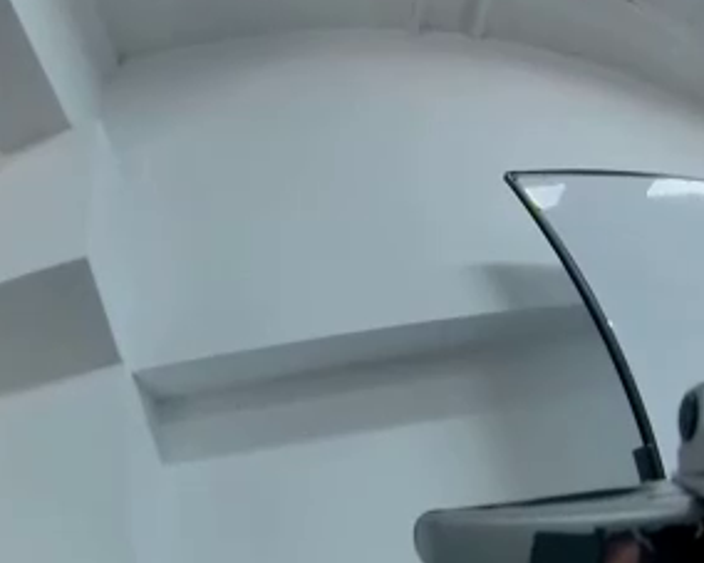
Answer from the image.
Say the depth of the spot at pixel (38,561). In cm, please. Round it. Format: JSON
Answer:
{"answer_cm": 32}
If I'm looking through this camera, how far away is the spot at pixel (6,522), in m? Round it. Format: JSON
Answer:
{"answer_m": 0.34}
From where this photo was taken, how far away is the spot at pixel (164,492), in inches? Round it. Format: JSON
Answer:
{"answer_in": 23}
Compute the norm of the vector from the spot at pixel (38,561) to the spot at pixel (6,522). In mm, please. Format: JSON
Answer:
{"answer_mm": 102}
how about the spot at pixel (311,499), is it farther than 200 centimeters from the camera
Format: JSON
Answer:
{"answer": false}
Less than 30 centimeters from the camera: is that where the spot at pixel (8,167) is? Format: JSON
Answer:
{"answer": false}
